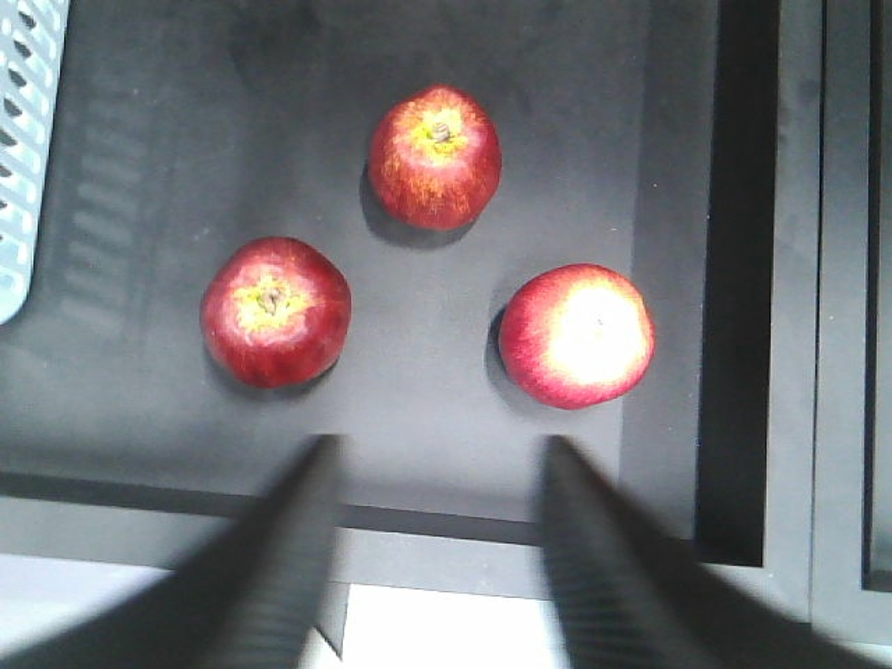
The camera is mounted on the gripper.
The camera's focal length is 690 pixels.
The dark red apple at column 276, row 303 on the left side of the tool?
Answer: yes
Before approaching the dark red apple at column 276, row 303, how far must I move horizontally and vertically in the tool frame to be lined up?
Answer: 77 mm left, then 40 mm down
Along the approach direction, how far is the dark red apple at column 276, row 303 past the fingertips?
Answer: ~202 mm
